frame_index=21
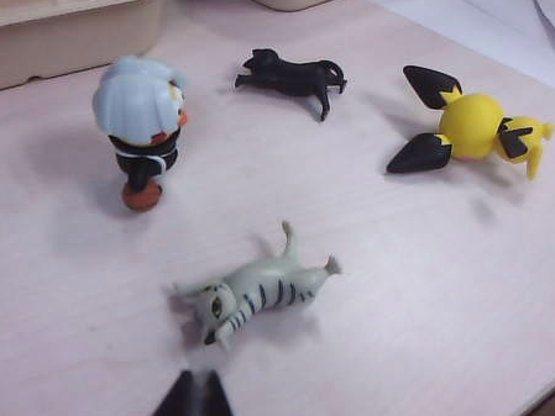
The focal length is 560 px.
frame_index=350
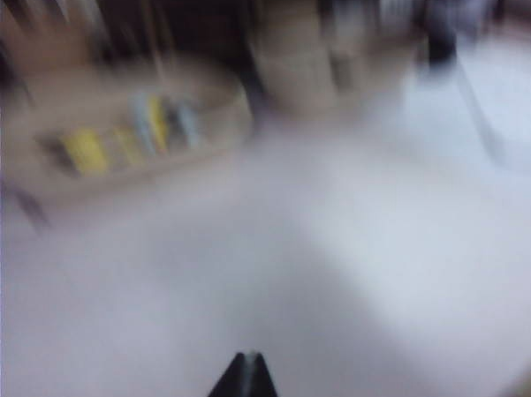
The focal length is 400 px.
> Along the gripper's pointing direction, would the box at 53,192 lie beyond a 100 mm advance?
Yes.
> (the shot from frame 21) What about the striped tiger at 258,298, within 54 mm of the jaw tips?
No.
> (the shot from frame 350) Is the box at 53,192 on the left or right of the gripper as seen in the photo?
Left.
